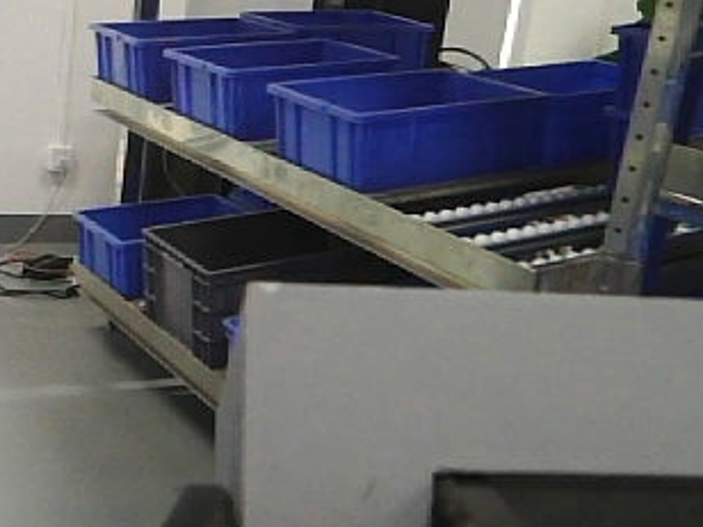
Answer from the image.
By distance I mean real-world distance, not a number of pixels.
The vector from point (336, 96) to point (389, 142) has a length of 26 cm.
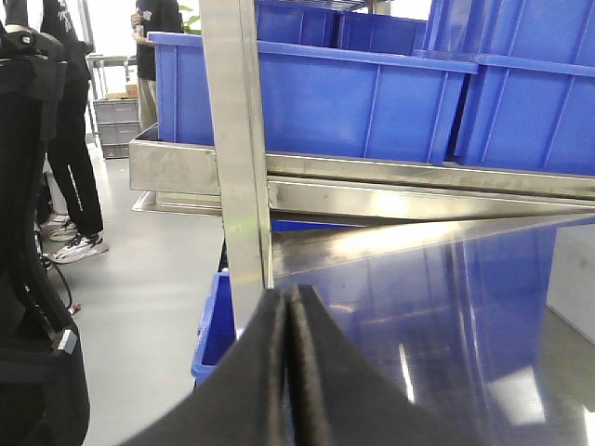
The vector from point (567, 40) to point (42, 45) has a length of 73 cm.
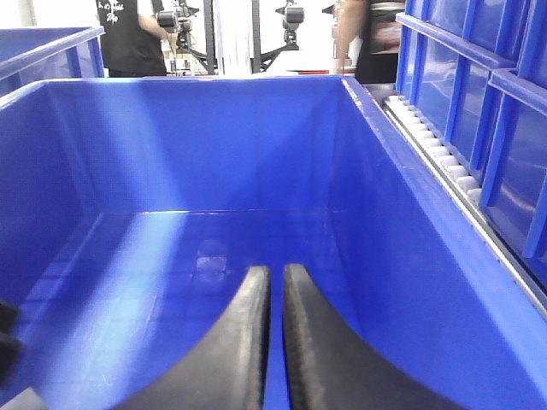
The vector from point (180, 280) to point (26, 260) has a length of 15 cm.
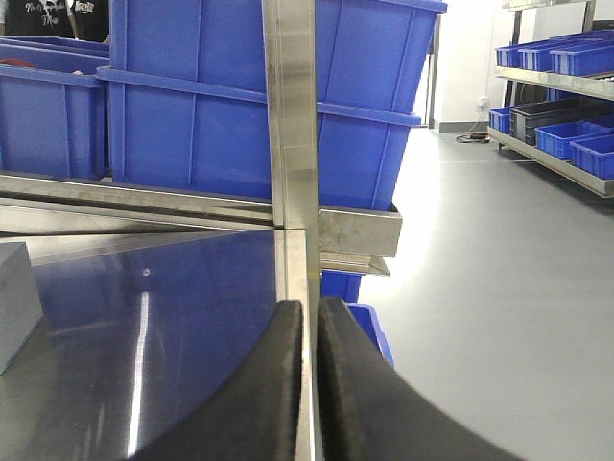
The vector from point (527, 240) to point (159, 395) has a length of 254 cm.
